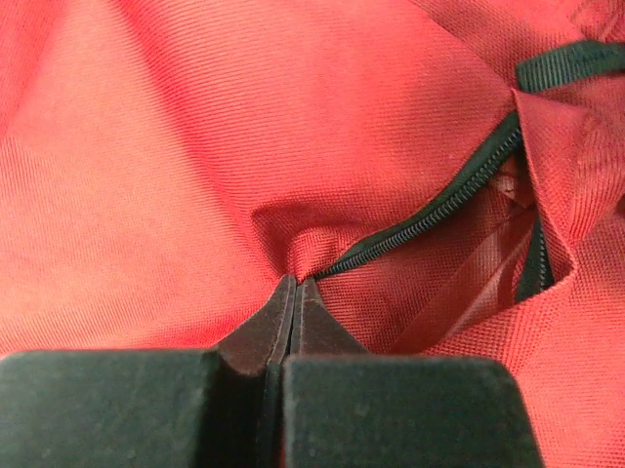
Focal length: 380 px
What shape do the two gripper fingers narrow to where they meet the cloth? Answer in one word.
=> Point
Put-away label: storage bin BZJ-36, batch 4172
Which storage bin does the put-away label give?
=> The label gives storage bin BZJ-36.
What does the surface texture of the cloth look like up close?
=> It has a fine woven texture with thin, closely spaced ridges.
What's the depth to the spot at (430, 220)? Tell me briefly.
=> Estimated at 11.8 cm.
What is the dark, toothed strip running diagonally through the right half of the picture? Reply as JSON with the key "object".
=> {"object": "zipper"}
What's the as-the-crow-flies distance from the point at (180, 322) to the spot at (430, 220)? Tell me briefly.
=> Looks like 10.1 cm.
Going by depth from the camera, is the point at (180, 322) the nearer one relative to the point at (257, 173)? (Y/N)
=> N
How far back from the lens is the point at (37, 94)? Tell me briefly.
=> Somewhere near 14.5 cm.
